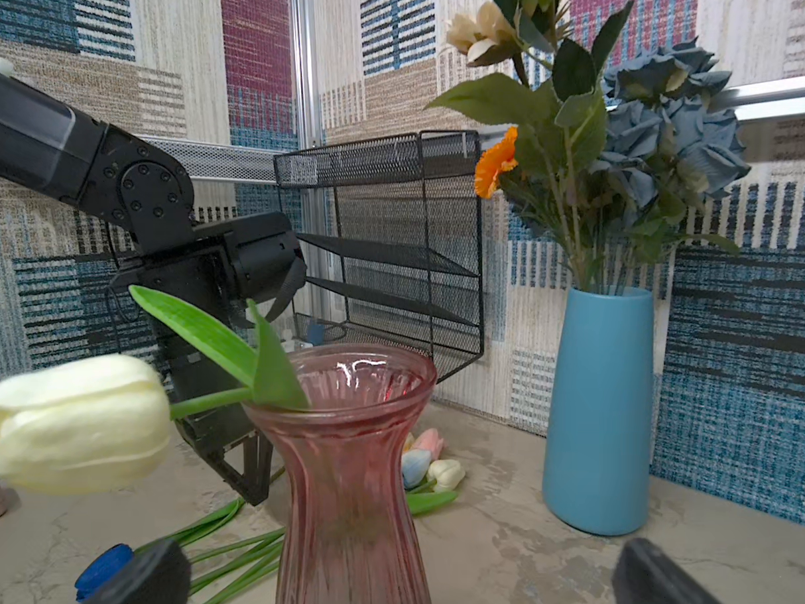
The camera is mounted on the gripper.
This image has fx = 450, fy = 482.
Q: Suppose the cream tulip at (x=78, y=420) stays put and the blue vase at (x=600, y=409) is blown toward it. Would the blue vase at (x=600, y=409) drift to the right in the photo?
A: no
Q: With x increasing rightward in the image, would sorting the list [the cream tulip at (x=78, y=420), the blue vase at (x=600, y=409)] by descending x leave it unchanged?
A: no
